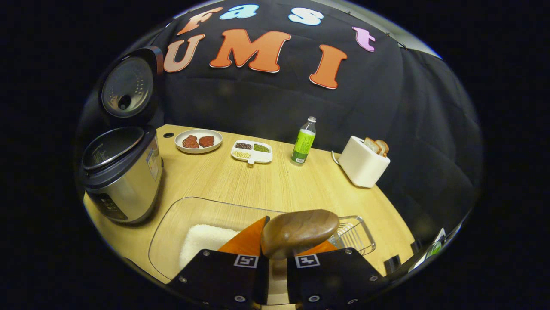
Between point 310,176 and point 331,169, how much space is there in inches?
5.55

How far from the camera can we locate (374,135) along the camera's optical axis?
29.13 inches

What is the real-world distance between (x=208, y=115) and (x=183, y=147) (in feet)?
1.079

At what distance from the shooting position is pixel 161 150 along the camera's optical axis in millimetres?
418

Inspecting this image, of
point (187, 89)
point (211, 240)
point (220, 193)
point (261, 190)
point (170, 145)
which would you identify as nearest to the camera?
point (211, 240)

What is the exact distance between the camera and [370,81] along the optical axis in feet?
1.834

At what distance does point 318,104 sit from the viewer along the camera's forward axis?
0.656 meters

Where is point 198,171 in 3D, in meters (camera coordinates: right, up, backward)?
(-0.236, -0.046, -0.375)

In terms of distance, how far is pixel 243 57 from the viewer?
49.8cm

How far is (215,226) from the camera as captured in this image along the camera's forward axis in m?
0.210

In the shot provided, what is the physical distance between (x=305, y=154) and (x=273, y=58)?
1.812 ft

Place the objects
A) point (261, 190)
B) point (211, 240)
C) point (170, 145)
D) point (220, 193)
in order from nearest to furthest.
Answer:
point (211, 240)
point (220, 193)
point (261, 190)
point (170, 145)

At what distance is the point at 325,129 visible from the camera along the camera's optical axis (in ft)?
2.401

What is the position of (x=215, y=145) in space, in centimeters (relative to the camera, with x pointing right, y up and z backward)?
(-23.1, 5.6, -49.9)

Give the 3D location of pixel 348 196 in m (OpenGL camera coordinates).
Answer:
(0.247, -0.149, -0.402)

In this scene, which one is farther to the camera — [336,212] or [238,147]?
[238,147]

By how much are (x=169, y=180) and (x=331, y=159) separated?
68.6 centimetres

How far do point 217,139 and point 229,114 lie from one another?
8.12 inches

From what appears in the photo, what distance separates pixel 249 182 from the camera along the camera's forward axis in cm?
38.5

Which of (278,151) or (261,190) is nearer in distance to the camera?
(261,190)

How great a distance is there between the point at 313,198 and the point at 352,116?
617 millimetres

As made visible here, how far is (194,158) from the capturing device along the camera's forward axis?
1.407ft

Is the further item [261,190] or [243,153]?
[243,153]
